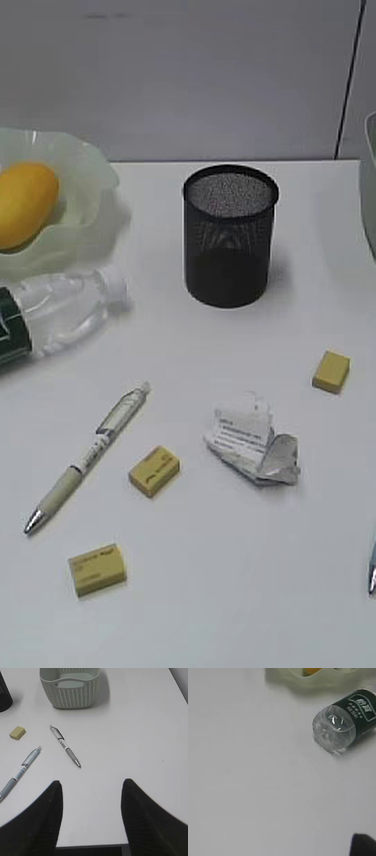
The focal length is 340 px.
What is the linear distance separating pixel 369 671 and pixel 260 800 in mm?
323

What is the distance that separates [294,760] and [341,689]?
0.175 m

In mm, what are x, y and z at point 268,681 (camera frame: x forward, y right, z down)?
(578, -23, -136)

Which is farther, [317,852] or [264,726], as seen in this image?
[264,726]

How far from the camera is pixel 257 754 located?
46.3 cm

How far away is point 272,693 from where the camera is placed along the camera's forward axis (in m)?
0.555

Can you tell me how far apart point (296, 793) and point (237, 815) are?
78 mm

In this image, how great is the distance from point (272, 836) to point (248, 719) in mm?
203

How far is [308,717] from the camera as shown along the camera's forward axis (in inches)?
20.31

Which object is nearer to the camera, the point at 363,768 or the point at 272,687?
the point at 363,768

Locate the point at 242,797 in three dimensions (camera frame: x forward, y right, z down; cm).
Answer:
(41.5, -4.8, 4.4)

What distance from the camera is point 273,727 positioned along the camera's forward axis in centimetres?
50.1

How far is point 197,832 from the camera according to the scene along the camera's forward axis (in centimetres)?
38.1

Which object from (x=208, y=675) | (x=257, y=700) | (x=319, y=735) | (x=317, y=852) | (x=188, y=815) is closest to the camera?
(x=317, y=852)

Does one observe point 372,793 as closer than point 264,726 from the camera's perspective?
Yes

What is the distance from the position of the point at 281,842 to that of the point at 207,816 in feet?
0.306

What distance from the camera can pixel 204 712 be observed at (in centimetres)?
52.4

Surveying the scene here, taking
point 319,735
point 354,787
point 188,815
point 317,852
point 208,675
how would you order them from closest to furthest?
1. point 317,852
2. point 188,815
3. point 354,787
4. point 319,735
5. point 208,675

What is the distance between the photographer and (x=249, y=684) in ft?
1.874

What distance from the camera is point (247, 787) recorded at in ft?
1.395

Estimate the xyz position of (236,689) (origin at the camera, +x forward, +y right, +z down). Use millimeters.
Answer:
(563, -75, -120)

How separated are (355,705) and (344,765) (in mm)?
78

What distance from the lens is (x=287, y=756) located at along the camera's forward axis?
461 mm
